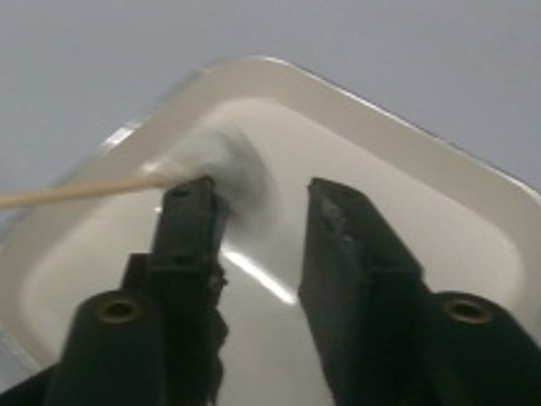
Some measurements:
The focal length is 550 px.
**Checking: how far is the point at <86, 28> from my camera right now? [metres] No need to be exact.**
approx. 0.27 m

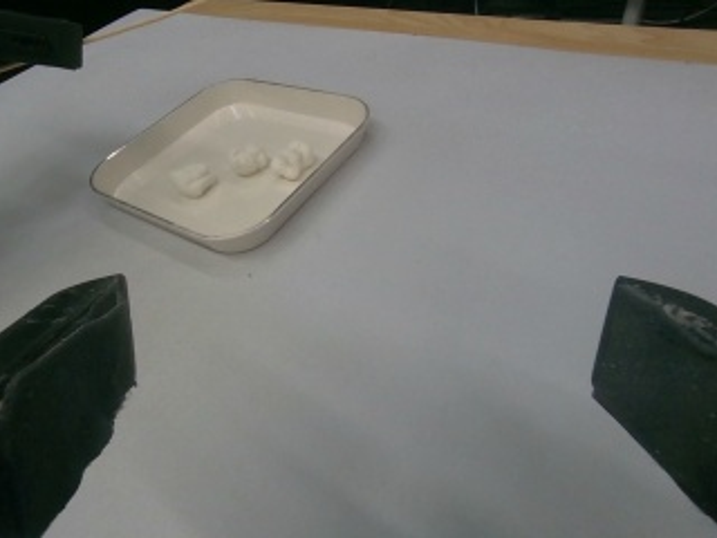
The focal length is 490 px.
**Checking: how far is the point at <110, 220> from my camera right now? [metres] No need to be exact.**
approx. 0.30 m

